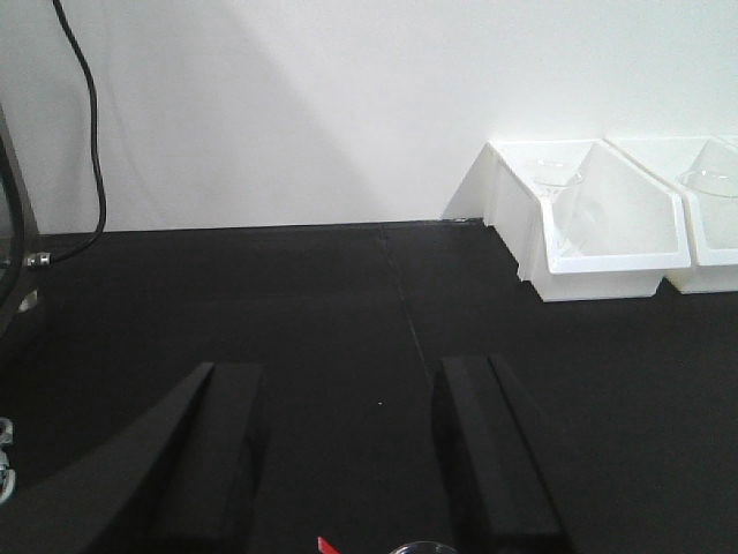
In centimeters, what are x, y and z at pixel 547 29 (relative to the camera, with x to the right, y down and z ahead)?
(22.8, -26.4, 68.5)

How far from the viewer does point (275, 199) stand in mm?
757

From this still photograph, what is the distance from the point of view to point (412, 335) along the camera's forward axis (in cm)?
58.0

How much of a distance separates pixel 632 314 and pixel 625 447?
0.634 feet

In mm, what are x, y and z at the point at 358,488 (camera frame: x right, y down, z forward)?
(2, 177, 426)

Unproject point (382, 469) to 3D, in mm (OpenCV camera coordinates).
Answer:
(20, 168, 441)

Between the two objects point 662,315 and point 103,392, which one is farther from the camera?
point 662,315

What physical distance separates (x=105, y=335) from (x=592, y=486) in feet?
1.873

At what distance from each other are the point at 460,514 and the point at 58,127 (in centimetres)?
71.7

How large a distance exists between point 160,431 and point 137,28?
2.130 ft

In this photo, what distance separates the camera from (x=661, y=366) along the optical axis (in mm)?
546

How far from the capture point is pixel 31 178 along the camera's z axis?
0.706 metres

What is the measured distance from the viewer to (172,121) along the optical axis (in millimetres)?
692

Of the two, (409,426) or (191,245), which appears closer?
(409,426)

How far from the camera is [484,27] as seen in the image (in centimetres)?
67.5

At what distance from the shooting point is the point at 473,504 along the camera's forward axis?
0.086 meters

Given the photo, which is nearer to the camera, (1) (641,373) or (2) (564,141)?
(1) (641,373)

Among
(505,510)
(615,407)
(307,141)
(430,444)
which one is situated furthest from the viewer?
(307,141)

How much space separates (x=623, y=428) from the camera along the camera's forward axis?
1.573 feet

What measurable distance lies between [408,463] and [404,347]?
137mm

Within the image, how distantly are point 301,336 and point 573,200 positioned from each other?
417mm

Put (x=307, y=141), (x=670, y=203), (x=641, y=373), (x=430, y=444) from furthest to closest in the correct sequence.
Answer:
(x=307, y=141) → (x=670, y=203) → (x=641, y=373) → (x=430, y=444)

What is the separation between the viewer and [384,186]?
30.19 inches
